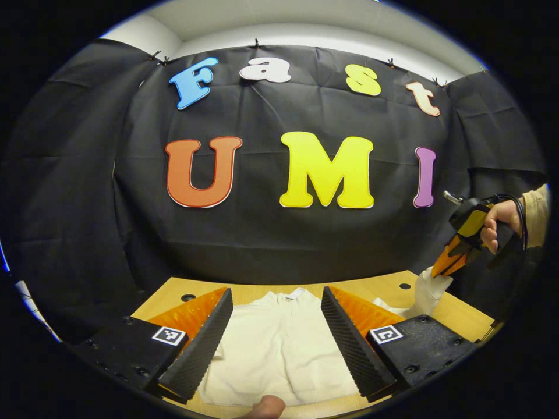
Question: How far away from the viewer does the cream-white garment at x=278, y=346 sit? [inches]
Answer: 12.3 in from the camera.

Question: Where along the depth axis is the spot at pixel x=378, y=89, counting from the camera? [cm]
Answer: About 62.2 cm from the camera.

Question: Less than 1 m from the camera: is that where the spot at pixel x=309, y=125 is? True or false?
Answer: True

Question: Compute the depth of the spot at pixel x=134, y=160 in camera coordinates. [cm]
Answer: The camera is 56.5 cm from the spot at pixel x=134, y=160.

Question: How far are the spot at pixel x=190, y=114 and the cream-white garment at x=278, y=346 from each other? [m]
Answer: Best guess: 0.917 m.

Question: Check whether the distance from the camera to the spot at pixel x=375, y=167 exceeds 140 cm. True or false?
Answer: False

